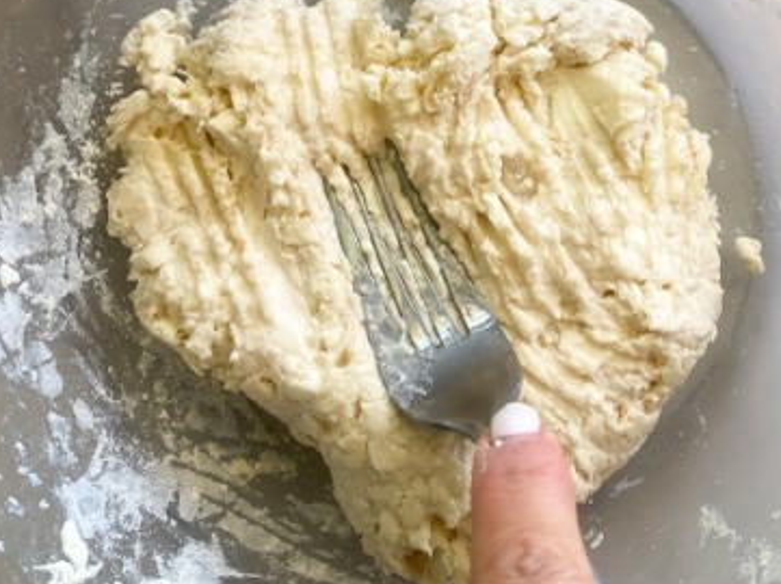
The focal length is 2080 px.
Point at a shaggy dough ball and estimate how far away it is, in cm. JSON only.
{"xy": [481, 163], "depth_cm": 38.0}
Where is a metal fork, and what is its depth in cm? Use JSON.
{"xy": [420, 303], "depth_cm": 37.7}
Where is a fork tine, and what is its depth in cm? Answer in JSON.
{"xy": [416, 251], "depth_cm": 38.3}
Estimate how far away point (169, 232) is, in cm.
38.0
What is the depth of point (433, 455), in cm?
37.5
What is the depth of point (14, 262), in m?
0.386
